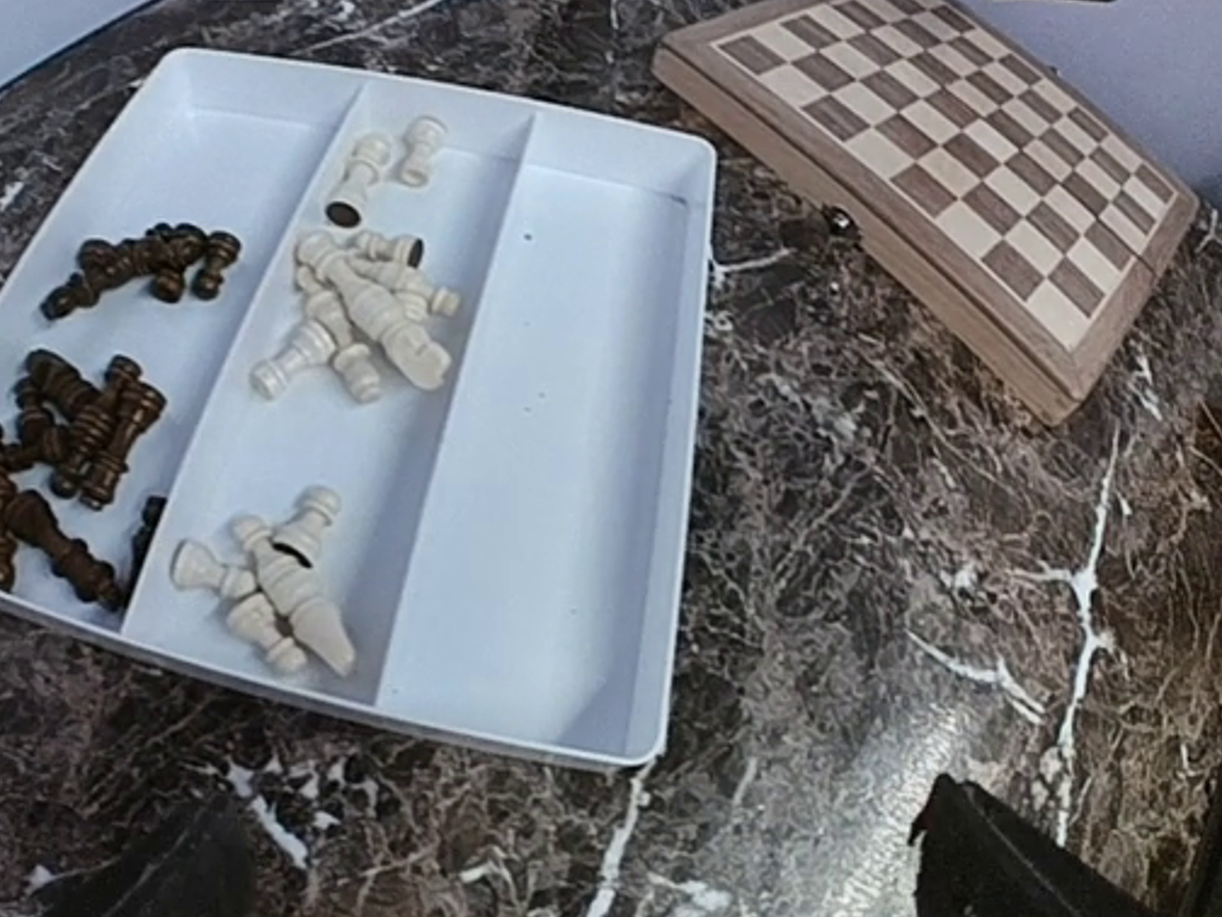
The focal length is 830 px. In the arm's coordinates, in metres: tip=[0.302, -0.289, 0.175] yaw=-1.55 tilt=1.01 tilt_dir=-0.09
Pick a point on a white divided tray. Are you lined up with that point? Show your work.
White divided tray: at (503, 556)
Going straight down, the gripper lands at: (493, 875)
Error right in the image ≈ 0.001 m
Error up in the image ≈ 0.106 m
Image right, in the arm's axes = (cos(yaw), sin(yaw)) = (cos(-1.55), sin(-1.55)) = (0.021, -1.000)
Image up, in the arm's axes = (-sin(yaw), cos(yaw)) = (1.000, 0.021)
Move = error right × image right + error up × image up = 0.001 × (0.021, -1.000) + 0.106 × (1.000, 0.021) = (0.106, 0.001) m
Goal = tip + move = (0.302, -0.289) + (0.106, 0.001) = (0.408, -0.288) m
Distance to move = √(0.106² + 0.001²) = 0.106 m
Lined up (within 0.02 m)? 0.106 ≥ 0.02, so no
